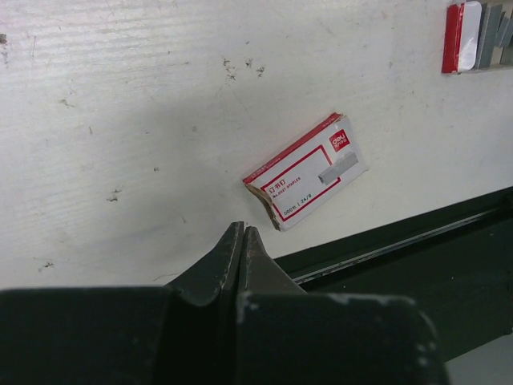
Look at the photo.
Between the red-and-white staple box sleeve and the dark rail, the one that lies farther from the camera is the dark rail.
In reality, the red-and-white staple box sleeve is 4.0 cm wide.
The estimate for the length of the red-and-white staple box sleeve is 6.3 cm.
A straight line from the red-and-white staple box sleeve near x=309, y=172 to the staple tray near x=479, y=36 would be 13.4 cm long.
